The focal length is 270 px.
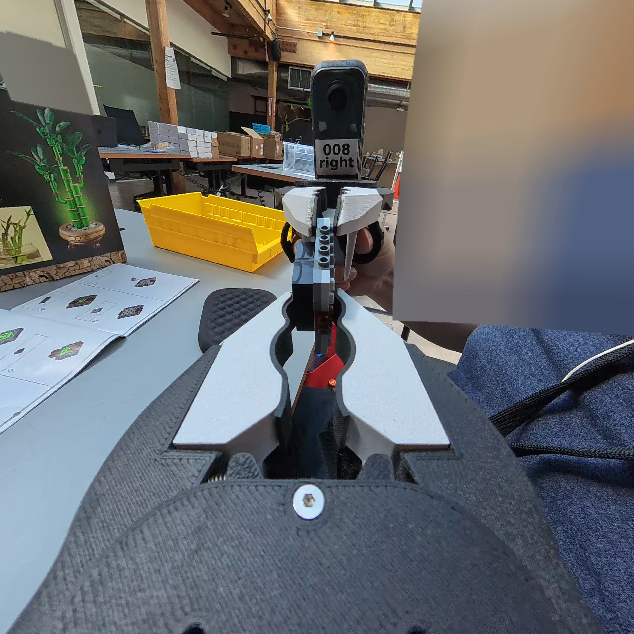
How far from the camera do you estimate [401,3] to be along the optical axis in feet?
16.32

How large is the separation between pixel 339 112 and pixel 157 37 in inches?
207.24

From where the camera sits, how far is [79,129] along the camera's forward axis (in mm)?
421

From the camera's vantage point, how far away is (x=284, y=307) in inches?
4.59

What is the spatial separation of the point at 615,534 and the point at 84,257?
692 mm

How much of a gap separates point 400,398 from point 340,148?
23.6 cm

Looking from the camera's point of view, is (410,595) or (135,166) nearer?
(410,595)

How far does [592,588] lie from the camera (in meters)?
0.11

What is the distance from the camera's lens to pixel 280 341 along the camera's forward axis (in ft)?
0.33

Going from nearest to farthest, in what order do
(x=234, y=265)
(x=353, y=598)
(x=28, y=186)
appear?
(x=353, y=598), (x=28, y=186), (x=234, y=265)

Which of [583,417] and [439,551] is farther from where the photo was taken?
[583,417]

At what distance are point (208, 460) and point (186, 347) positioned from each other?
0.34m

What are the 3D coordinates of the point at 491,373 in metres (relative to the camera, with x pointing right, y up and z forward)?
(0.137, -0.044, 0.209)

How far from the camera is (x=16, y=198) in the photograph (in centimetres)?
38.6

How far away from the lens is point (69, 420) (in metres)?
0.26

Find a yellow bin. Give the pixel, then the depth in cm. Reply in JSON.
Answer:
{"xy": [212, 227], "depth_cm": 56.0}

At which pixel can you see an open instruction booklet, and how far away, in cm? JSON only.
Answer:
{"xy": [67, 330], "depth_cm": 35.3}

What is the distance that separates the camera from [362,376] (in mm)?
82

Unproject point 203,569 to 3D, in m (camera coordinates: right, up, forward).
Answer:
(-0.018, -0.040, 0.043)
